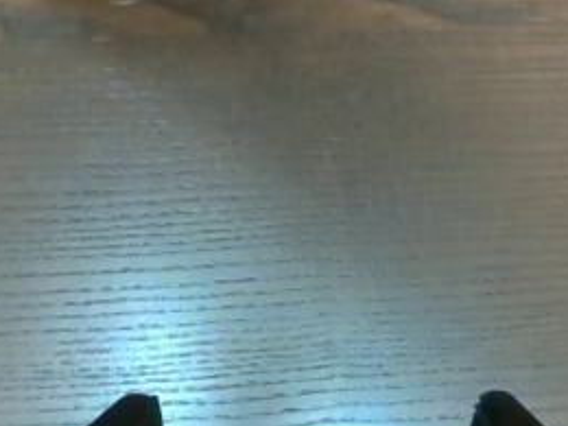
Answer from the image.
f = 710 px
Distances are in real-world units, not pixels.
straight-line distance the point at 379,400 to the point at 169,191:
10.3 centimeters
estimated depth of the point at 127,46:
21.2 centimeters
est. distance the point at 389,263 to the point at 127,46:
10.9 centimeters
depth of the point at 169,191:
22.3 centimeters
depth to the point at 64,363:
23.2 centimeters
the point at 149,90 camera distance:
21.6 centimeters
